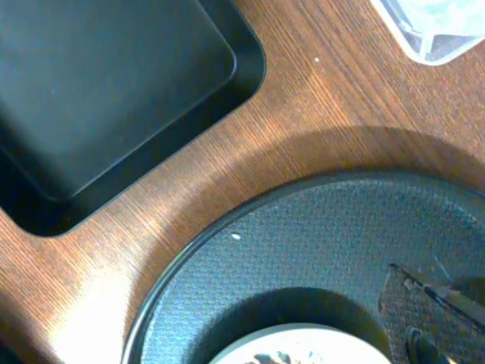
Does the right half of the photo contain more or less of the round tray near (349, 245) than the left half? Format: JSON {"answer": "more"}
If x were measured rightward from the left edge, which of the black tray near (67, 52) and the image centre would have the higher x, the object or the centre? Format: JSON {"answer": "the centre"}
